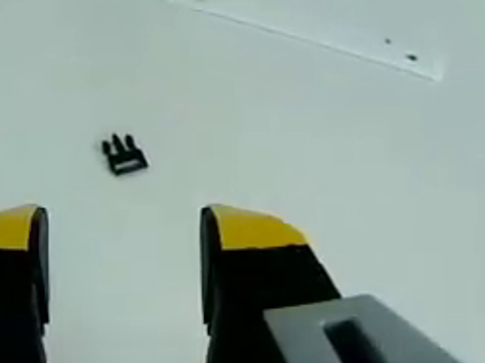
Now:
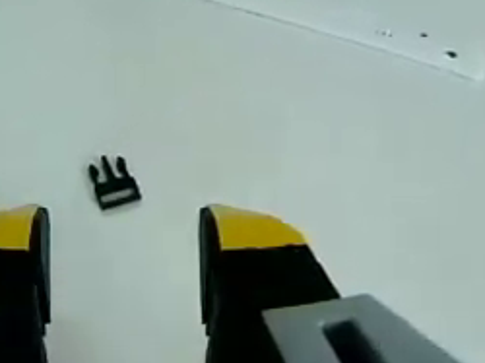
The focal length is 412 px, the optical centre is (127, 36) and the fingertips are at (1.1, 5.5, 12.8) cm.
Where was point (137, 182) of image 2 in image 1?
[144, 154]
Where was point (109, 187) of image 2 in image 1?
[121, 158]
